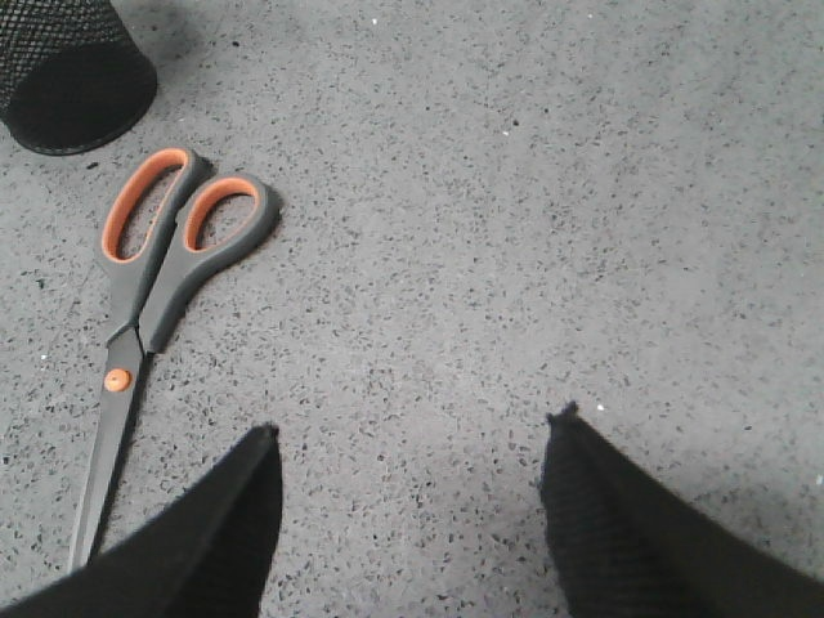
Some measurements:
(1) How far is the scissors beyond where the jaws currently end, along the gripper axis?
Solution: It's 6.5 inches.
(2) Is the gripper to the left of the scissors in the image? (Y/N)
Solution: N
